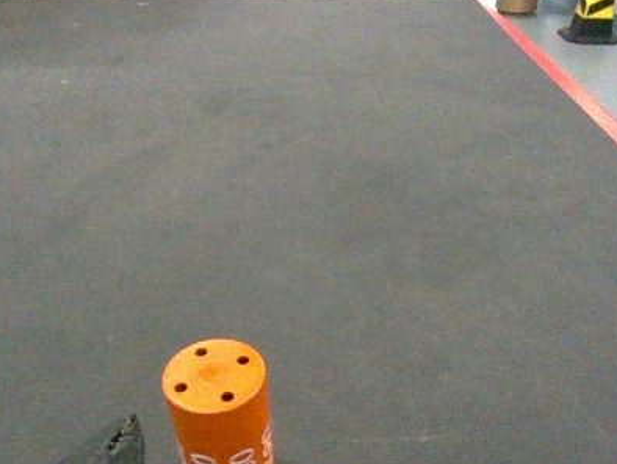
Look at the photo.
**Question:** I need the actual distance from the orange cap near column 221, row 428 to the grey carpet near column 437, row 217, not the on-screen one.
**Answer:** 0.34 m

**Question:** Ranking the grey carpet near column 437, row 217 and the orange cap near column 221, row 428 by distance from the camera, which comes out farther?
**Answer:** The grey carpet

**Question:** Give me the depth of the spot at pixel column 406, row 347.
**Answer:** 0.40 m

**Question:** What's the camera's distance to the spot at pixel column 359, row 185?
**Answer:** 0.60 m

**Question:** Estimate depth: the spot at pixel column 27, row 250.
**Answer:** 0.51 m

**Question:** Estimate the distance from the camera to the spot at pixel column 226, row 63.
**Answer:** 0.93 m

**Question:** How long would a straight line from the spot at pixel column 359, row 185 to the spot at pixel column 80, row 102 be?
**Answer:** 0.41 m

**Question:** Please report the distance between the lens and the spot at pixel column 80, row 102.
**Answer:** 0.81 m

